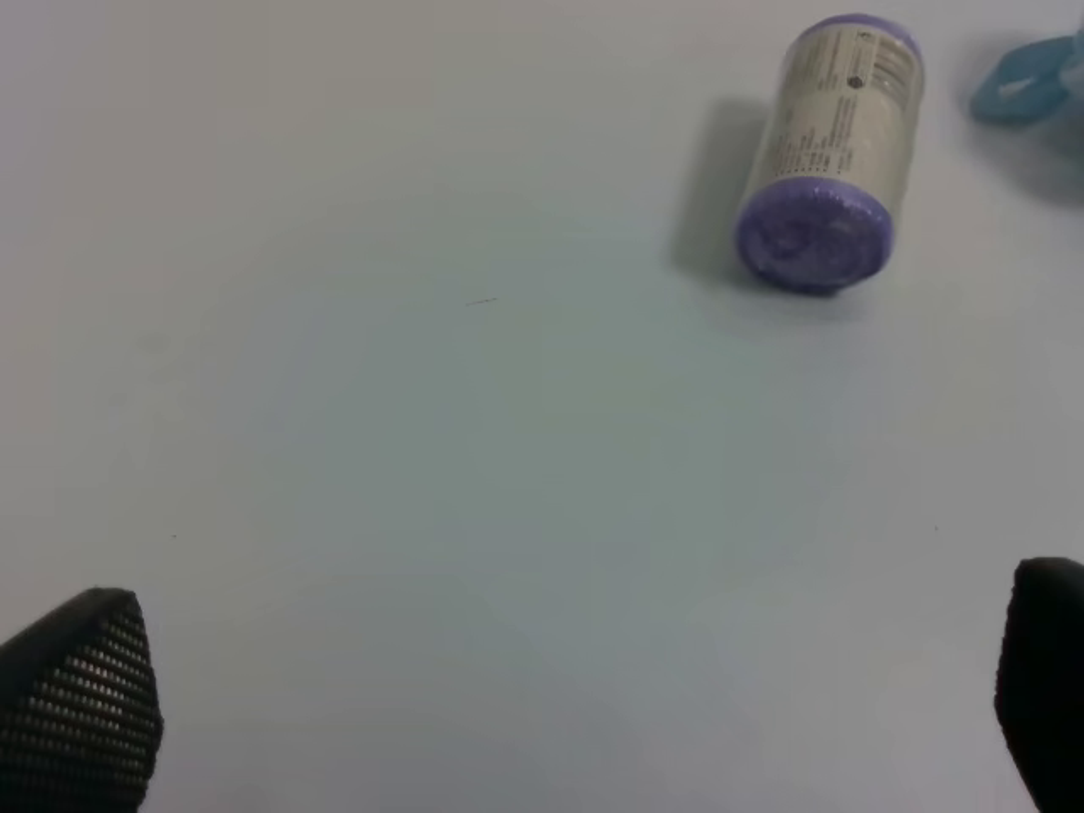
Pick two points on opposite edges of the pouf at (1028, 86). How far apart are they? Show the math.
Physical size ≈ 3.5 cm
Endpoints: (1021, 48), (1036, 121)
Size in the image = √((1036 - 1021)² + (121 - 48)²) = 75 px
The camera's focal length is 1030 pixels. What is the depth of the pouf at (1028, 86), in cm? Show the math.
Distance from the camera = focal length × physical size / size in the image = 1030 × 3.5 / 75 = 48.1 cm
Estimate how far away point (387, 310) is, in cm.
45.8
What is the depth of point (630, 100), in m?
0.527
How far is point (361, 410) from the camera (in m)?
0.430
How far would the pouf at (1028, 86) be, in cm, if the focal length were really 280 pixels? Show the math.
Distance from the camera = focal length × physical size / size in the image = 280 × 3.5 / 75 = 13.1 cm
